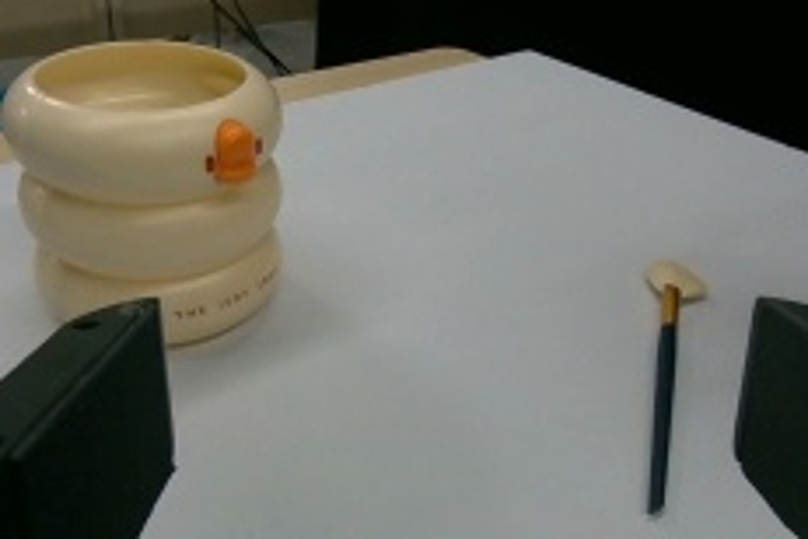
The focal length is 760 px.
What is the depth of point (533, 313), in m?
0.348
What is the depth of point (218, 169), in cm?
26.4
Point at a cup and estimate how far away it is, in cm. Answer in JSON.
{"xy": [145, 183], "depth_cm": 25.7}
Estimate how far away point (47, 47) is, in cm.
155.0
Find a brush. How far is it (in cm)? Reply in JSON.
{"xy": [666, 383], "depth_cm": 30.3}
